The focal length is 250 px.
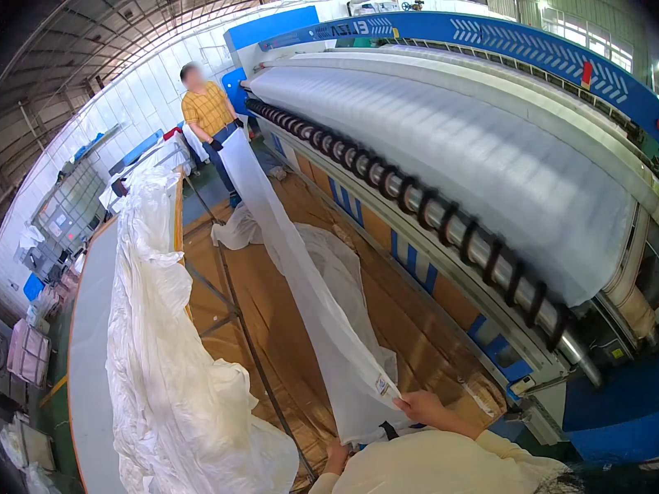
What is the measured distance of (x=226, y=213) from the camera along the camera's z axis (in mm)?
2598

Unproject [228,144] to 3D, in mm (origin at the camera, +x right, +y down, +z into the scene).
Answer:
(-1017, -1043, 2252)

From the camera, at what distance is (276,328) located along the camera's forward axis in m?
1.62

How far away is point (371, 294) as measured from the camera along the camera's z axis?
5.380 ft

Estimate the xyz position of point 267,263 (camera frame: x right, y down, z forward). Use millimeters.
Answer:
(-521, 141, 2100)

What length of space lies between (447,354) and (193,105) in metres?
2.85

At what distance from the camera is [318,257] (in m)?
1.93

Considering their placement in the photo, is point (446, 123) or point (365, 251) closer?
point (446, 123)

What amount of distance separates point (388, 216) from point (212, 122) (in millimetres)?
1919

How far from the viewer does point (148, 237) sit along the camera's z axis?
1029 mm

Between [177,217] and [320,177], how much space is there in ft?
4.14

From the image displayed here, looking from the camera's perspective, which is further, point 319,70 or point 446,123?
point 319,70

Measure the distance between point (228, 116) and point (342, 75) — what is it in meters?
1.52

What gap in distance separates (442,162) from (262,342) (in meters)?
1.49

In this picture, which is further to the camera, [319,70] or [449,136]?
[319,70]

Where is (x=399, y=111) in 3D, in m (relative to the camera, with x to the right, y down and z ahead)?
(0.237, -0.468, 0.754)

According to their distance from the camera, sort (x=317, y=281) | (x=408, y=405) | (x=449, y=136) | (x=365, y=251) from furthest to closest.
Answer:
(x=365, y=251)
(x=317, y=281)
(x=449, y=136)
(x=408, y=405)

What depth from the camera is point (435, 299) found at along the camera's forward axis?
55.68 inches

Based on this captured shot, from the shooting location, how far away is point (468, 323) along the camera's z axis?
3.870ft

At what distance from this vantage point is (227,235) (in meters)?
2.33

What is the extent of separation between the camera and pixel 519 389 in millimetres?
912

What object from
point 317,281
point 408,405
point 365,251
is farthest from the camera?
point 365,251

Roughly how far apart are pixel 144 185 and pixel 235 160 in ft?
3.26
